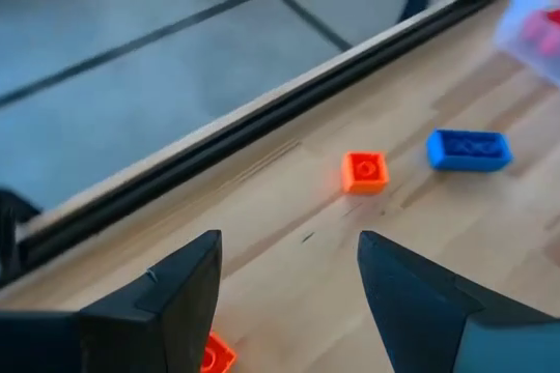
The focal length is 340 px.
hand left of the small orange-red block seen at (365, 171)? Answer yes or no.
yes
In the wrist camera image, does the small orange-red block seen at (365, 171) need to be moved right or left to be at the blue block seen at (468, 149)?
right
